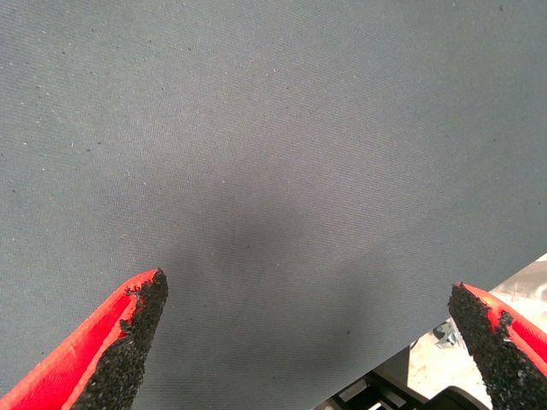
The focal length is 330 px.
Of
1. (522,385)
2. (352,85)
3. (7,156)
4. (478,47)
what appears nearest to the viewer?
(522,385)

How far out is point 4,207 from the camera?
12.4cm

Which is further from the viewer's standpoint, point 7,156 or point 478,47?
point 478,47

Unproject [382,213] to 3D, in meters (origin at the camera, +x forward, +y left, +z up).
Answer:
(0.171, -0.053, -0.003)

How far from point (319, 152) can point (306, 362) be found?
0.10m

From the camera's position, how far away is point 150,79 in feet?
0.44

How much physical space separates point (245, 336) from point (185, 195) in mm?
71

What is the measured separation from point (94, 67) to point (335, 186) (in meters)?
0.11

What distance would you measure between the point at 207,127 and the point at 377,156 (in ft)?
0.28

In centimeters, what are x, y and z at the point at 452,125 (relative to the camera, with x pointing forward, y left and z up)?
(18.0, -9.5, 4.5)

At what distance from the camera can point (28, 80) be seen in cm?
12.3

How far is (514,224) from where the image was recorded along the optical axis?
199mm

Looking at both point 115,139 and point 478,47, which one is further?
point 478,47

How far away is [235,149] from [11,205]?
0.09 metres

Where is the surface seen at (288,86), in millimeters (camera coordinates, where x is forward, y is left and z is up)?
(152, -4, 56)

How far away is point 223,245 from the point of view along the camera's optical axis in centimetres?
14.9

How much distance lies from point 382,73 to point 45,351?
19.4cm

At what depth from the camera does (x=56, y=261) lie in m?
0.13

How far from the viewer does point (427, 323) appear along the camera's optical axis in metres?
0.18

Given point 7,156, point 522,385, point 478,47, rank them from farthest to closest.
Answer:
point 478,47 → point 7,156 → point 522,385

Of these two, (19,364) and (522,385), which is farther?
(19,364)

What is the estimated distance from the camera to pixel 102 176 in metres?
0.13

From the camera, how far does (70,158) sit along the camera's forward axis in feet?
0.42
